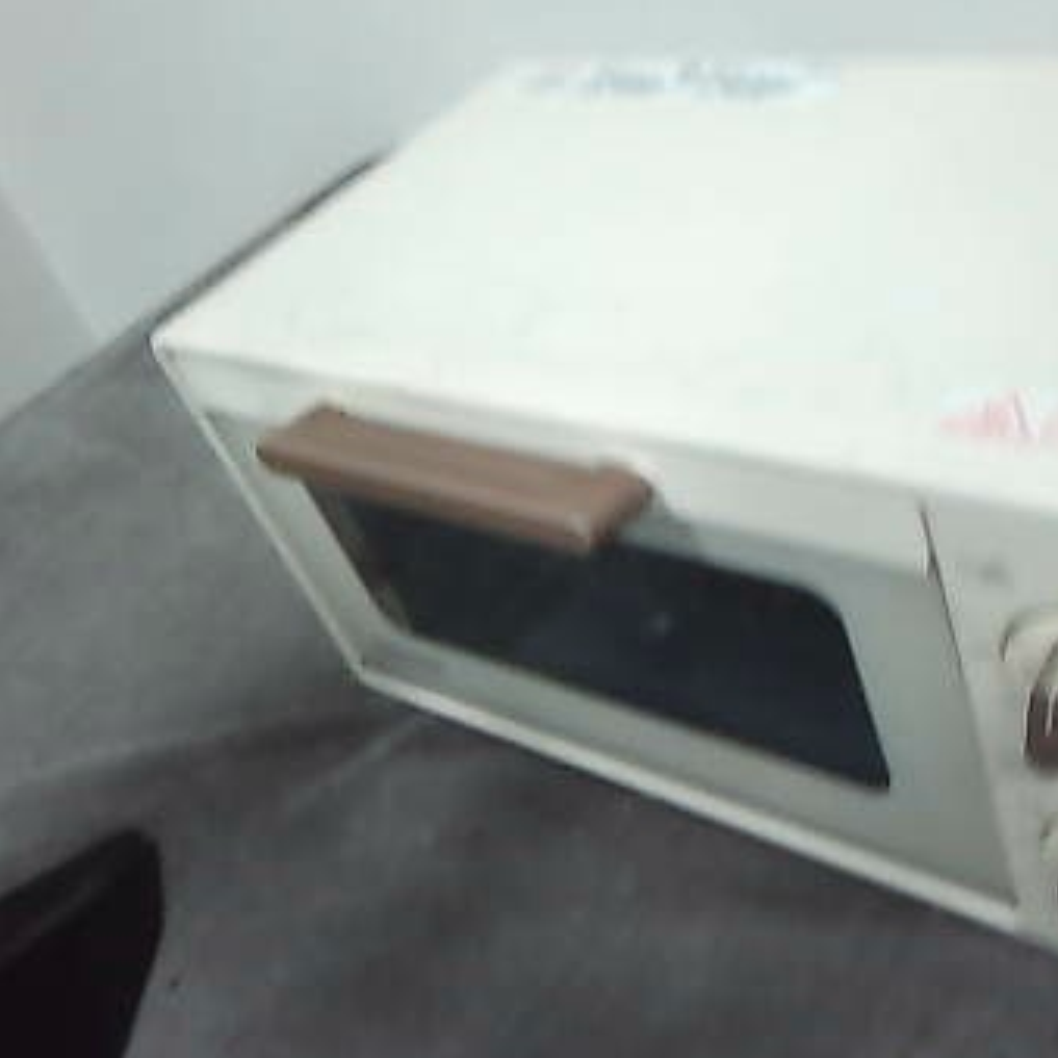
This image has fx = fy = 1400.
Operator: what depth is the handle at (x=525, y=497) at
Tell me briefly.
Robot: Along the camera's viewing axis, the handle at (x=525, y=497) is 37.2 cm out.
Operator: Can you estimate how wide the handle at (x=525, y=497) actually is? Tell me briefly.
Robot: The handle at (x=525, y=497) measures 2.4 cm across.
